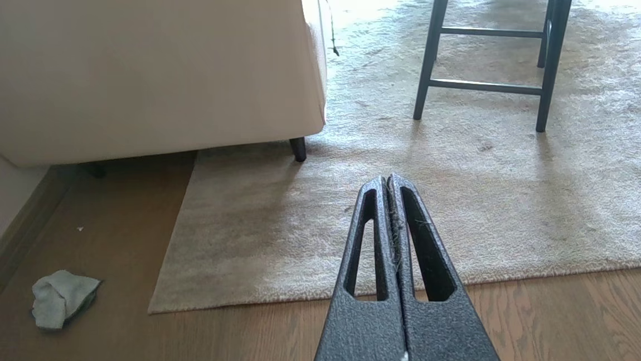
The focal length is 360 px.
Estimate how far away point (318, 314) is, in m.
0.773
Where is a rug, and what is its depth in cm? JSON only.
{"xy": [581, 198], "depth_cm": 89.4}
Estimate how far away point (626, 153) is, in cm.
97.5
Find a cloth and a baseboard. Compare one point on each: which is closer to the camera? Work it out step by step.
Cloth: pixel (63, 289), depth ≈ 80.8 cm
Baseboard: pixel (23, 230), depth ≈ 95.0 cm
Depths: 80.8 < 95.0
Answer: cloth
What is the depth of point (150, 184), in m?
1.067
